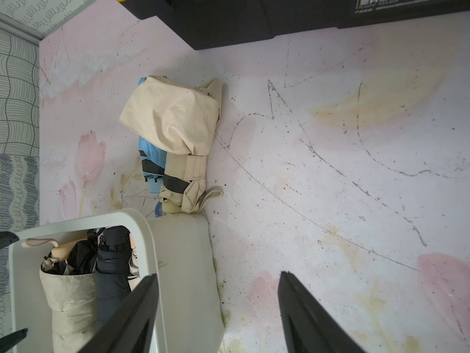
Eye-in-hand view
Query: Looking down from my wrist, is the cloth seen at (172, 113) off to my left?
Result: Yes
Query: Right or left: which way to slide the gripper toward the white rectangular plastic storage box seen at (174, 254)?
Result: Left
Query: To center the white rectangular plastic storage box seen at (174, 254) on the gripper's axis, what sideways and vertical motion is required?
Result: 1.8 inches to the left / 3.0 inches down
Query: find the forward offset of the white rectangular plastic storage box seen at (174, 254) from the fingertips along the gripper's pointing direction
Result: 3.4 inches
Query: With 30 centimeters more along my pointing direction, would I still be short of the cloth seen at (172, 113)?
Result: No
